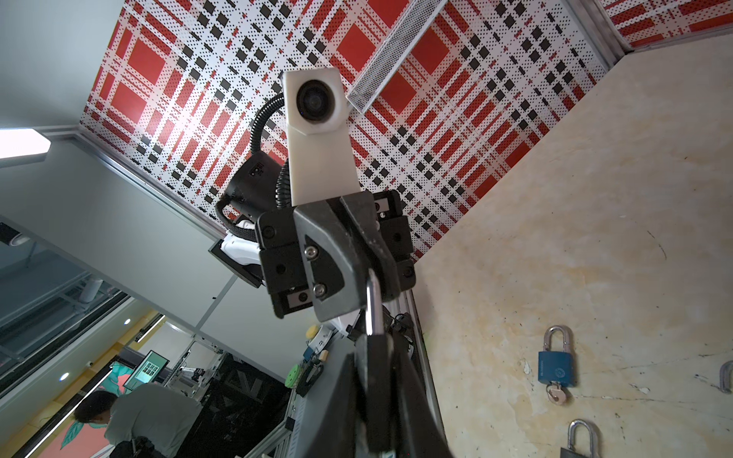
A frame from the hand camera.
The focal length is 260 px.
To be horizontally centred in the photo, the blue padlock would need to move left.
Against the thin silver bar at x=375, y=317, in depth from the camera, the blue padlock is farther.
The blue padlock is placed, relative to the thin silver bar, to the right in this shot.
